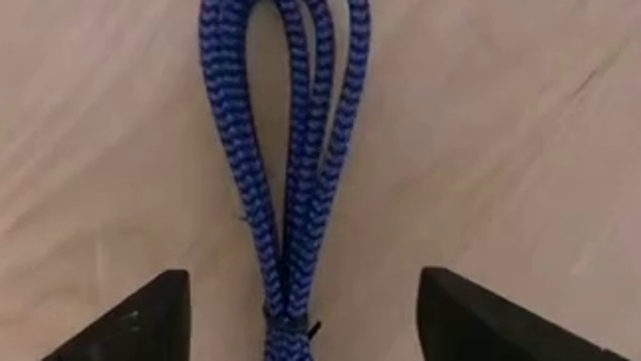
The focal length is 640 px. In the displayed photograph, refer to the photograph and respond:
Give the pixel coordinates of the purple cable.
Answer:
[286,207]

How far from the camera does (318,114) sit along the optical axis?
0.127 meters

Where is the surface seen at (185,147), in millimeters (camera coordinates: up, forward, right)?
(7, 130, -28)

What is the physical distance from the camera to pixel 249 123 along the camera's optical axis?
0.123m

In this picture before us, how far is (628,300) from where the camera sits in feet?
0.491

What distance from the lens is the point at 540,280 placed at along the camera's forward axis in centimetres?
14.6

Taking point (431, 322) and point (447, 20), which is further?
point (447, 20)

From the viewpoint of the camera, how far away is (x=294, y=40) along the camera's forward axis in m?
0.125

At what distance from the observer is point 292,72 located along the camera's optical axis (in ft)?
0.418

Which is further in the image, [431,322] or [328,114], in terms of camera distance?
[328,114]

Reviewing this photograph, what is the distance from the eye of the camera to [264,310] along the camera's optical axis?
0.134 meters

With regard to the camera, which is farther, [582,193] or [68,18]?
[582,193]

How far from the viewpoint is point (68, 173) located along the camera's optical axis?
12.6 cm

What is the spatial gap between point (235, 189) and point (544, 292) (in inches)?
2.81

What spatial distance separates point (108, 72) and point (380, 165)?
0.059 metres

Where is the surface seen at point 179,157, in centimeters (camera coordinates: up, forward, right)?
(0.5, 13.0, -2.9)

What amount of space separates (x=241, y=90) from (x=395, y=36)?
34 millimetres

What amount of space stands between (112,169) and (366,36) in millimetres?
57
